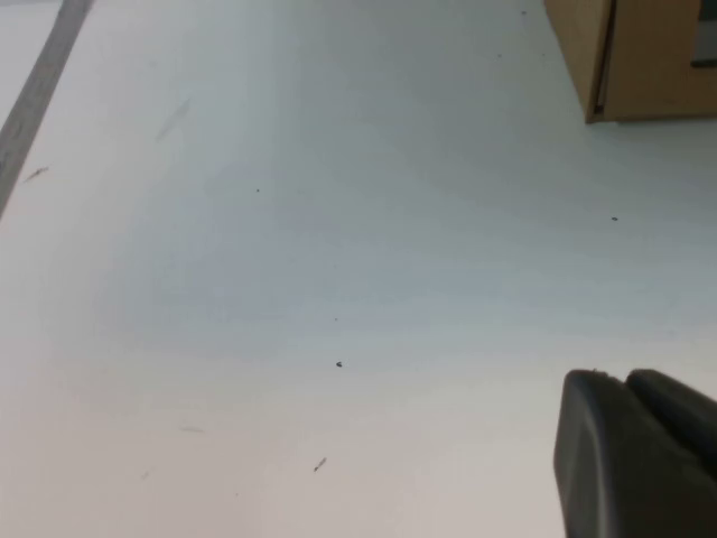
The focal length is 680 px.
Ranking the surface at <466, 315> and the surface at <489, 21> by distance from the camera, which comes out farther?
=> surface at <489, 21>
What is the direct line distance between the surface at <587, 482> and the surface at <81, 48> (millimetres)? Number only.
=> 615
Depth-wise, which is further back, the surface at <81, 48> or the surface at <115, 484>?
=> surface at <81, 48>
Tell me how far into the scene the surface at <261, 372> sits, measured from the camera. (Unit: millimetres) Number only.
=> 295
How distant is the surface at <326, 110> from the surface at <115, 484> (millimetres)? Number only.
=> 298
